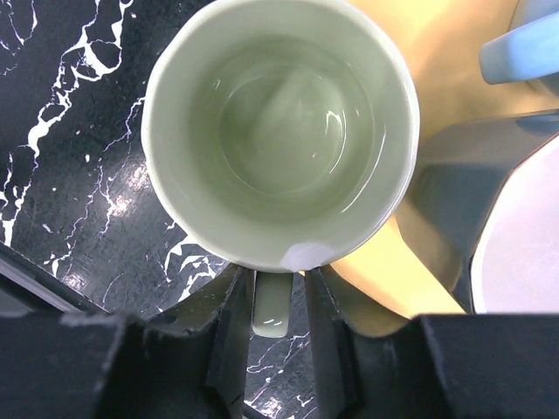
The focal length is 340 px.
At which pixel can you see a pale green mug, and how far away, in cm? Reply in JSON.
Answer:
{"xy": [279, 122], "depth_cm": 15.1}

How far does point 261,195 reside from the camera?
15.2 cm

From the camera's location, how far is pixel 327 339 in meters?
0.081

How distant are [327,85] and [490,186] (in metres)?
0.077

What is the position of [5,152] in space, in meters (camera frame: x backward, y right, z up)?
(-0.200, -0.164, 0.036)

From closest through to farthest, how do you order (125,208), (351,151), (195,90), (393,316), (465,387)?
(465,387)
(393,316)
(195,90)
(351,151)
(125,208)

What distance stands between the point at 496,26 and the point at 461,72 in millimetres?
27

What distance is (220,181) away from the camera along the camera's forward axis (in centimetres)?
14.0

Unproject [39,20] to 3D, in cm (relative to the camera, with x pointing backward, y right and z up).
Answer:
(-18.2, -13.1, 10.4)

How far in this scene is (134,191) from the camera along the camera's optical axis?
204 millimetres

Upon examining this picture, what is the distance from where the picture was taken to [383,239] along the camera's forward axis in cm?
20.4

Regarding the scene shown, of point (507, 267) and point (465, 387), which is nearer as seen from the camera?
point (465, 387)

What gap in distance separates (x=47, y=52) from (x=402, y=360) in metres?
0.229

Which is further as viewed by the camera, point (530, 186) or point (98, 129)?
point (98, 129)

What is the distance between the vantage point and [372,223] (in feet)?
0.369

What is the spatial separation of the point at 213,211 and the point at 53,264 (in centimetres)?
15.5

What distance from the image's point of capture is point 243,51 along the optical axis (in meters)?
0.123

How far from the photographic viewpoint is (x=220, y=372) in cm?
6.5
